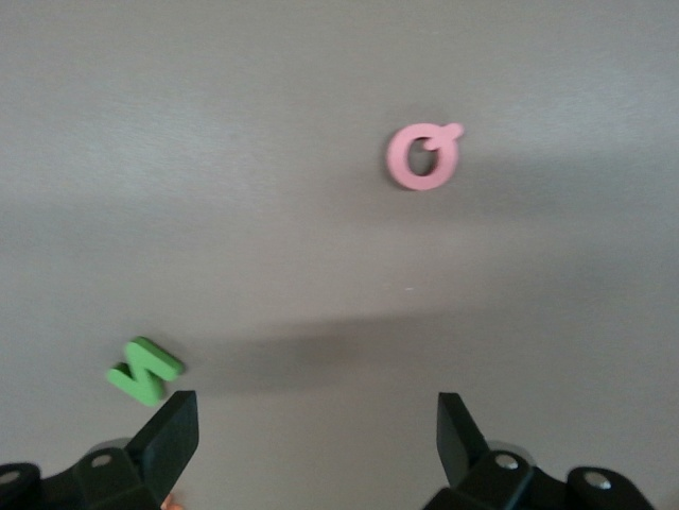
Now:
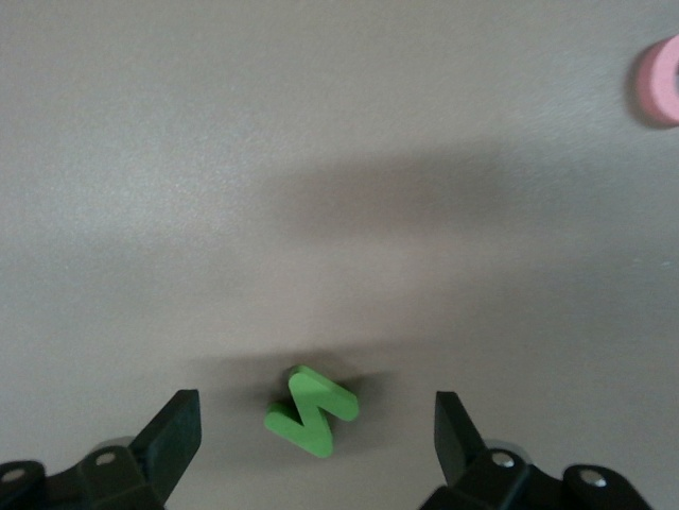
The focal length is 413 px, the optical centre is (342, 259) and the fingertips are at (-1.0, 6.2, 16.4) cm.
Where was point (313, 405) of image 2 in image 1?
[143, 367]
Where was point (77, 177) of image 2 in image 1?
out of view
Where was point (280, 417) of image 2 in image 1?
[119, 373]
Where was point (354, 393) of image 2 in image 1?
[179, 361]
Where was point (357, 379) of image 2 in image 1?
[182, 351]
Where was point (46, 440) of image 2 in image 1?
out of view
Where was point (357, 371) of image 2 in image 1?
[182, 345]
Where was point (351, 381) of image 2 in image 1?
[178, 353]
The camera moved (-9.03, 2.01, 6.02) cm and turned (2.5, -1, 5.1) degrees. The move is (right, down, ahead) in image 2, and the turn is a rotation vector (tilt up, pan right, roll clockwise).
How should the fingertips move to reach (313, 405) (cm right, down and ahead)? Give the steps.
Match in image 1: (143, 367)
Lens distortion: small
Corrected for the turn = (143, 367) rotated by (-2.5, 1, -5.1) degrees = (160, 403)
Parallax in x = 160 - 313 = -153 px
Pixels from centre = 160 - 342 = -182 px
Depth = (focal length * move right - pixels from centre * move ahead) / parallax = (413 * (-9.03) - (-182) * 6.02) / (-153) = (-3729.39 - (-1095.64)) / (-153) = -2633.75 / (-153) = 17.2 cm
Right of the camera = (x - centre x) * depth / focal length = (313 - 342) * 17.2 / 413 = -1.2 cm
Down from the camera = (y - centre y) * depth / focal length = (405 - 259) * 17.2 / 413 = 6.1 cm
From the fingertips = (right, down, depth) - fingertips = (-1.2, 6.1, 17.2) - (-1.0, 6.2, 16.4) = (-0.2, -0.1, 0.8) cm
Between the fingers? maybe
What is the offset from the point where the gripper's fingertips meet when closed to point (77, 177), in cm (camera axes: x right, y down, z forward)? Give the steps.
Match in image 1: out of view, so can't triangulate
Estimated depth: about 16.3 cm
Right of the camera: about -10.6 cm
Down from the camera: about -3.3 cm
From the fingertips = (right, down, depth) - fingertips = (-10.6, -3.3, 16.3) - (-1.0, 6.2, 16.4) = (-9.6, -9.5, -0.1) cm
Between the fingers? no
